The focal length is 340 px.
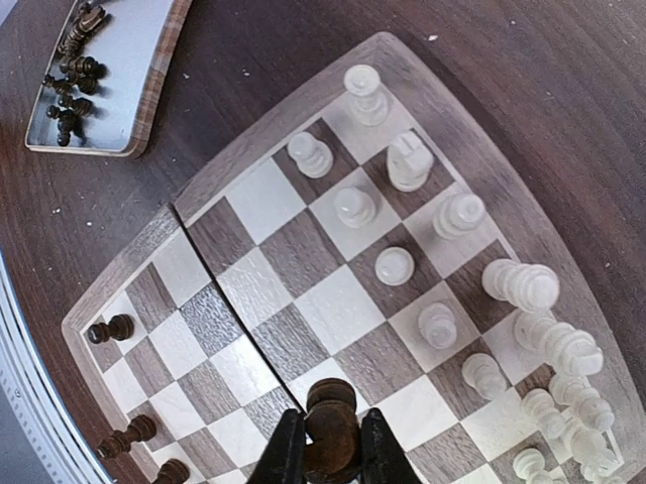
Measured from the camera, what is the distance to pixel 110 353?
0.589 feet

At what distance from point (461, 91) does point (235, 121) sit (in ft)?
0.43

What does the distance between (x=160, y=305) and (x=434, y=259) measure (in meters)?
0.14

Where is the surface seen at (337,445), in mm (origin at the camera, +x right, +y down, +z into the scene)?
(2, 52, 77)

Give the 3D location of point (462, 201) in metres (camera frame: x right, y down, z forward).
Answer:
(0.041, -0.012, 0.100)

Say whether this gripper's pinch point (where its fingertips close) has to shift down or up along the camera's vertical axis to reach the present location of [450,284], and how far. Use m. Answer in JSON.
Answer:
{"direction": "up", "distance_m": 0.035}

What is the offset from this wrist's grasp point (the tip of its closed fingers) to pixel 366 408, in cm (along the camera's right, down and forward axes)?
(1.6, 2.4, 5.2)

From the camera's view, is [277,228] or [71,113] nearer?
[277,228]

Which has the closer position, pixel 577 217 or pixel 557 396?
pixel 557 396

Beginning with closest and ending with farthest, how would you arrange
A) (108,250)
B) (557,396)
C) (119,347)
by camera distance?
1. (557,396)
2. (119,347)
3. (108,250)

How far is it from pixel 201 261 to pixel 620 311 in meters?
0.23

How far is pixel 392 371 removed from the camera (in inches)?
5.60

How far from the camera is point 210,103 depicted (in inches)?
7.69

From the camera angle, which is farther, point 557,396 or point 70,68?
point 70,68

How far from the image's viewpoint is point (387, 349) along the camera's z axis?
0.14 m

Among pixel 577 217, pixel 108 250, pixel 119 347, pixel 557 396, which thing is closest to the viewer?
pixel 557 396

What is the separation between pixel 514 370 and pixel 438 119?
0.388ft

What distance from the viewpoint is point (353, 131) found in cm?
14.9

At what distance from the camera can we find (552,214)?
0.15m

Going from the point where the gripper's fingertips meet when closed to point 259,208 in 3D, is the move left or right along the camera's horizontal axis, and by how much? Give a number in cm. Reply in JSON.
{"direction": "left", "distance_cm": 3.4}

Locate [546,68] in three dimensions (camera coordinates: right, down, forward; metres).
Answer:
(0.125, -0.098, 0.152)

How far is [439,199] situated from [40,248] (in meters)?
0.32

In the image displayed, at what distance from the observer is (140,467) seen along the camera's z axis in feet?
0.58

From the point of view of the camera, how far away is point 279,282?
15.5 centimetres

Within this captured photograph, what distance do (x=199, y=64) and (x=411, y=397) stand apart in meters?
0.23

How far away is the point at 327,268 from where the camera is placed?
15.0cm

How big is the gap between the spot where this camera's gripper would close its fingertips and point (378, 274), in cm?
6.5
